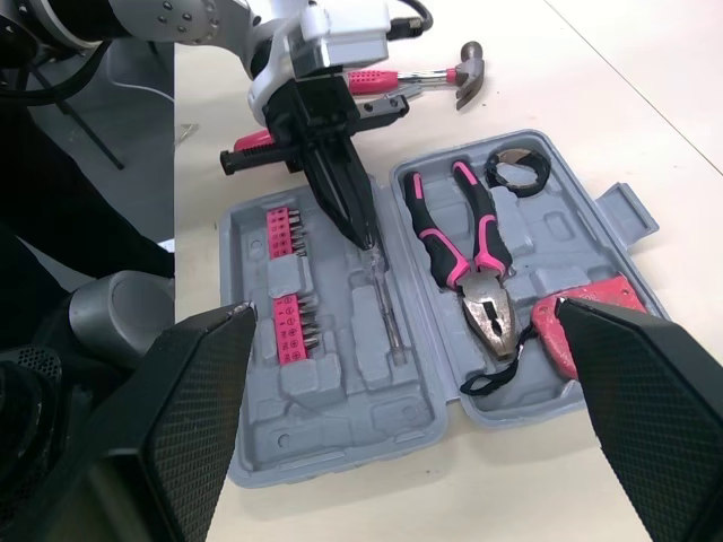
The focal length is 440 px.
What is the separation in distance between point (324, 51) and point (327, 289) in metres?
0.14

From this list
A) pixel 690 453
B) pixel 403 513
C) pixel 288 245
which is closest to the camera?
pixel 690 453

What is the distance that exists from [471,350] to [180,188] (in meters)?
0.28

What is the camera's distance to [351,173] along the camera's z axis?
278mm

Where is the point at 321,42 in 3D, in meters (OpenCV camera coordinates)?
(-0.019, -0.106, 0.204)

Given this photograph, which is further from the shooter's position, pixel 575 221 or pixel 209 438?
pixel 575 221

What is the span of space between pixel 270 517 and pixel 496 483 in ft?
0.38

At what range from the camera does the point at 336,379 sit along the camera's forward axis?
0.808 feet

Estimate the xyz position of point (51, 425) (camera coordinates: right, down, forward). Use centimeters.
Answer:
(-20.7, 10.2, 29.2)

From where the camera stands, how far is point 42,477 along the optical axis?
276 mm

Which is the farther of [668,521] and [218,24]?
[218,24]

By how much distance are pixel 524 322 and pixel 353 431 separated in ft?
0.38

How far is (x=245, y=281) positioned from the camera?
30.2 centimetres

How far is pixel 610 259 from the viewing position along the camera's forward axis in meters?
0.26

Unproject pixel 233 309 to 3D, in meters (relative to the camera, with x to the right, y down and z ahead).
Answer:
(-0.026, 0.008, 0.091)

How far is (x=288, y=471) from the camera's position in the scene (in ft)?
0.73

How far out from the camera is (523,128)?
358 millimetres

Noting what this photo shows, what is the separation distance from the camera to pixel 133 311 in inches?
14.84

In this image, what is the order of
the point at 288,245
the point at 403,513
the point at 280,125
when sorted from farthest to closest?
the point at 288,245
the point at 280,125
the point at 403,513

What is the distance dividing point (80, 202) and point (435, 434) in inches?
28.49

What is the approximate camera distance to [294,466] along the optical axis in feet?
0.73

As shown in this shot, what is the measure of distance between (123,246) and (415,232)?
69.0cm

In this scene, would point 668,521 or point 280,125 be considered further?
point 280,125
